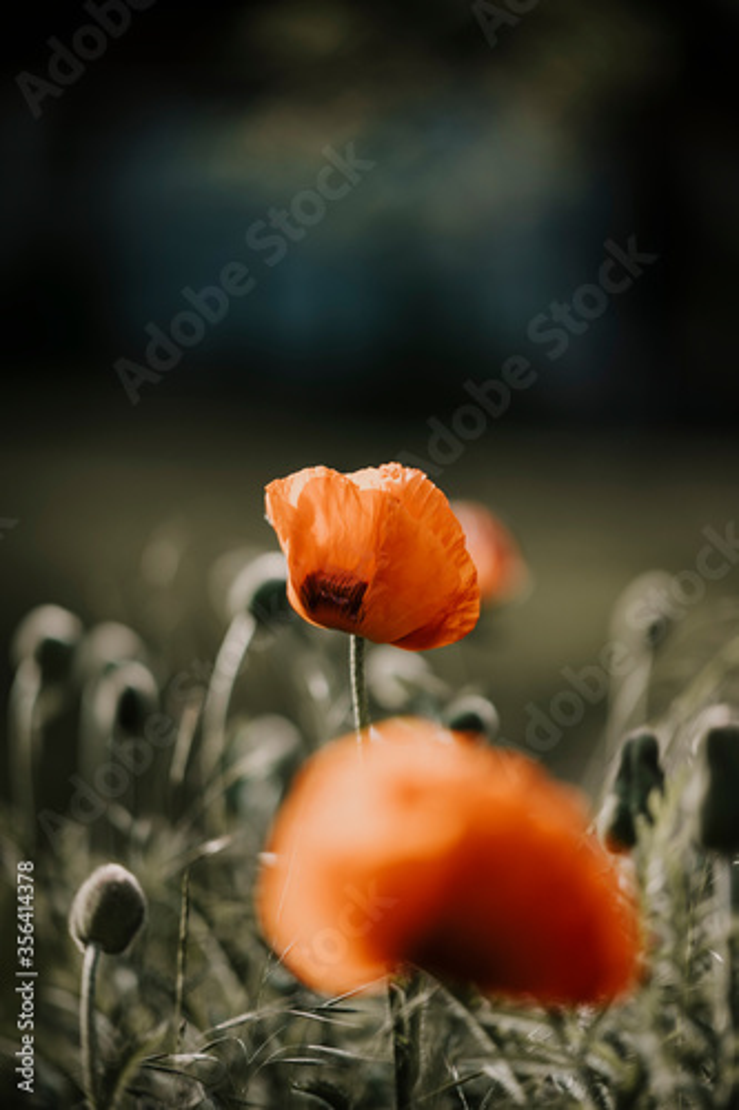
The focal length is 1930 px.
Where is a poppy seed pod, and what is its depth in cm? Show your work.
Location: (631, 791)
Endpoints: (613, 851), (649, 733)
Span in the image = √((649 − 613)² + (851 − 733)²) = 123 px
True span ≈ 2.6 cm
Depth = focal length × true span ÷ span in the image = 1930 × 2.6 ÷ 123 = 40.8 cm
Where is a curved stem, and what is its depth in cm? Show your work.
Location: (223, 693)
Endpoints: (220, 815), (240, 613)
Span in the image = √((240 − 220)² + (815 − 613)²) = 203 px
True span ≈ 5.6 cm
Depth = focal length × true span ÷ span in the image = 1930 × 5.6 ÷ 203 = 53.2 cm
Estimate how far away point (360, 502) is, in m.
0.393
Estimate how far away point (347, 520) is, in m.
0.395
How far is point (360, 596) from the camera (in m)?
0.398
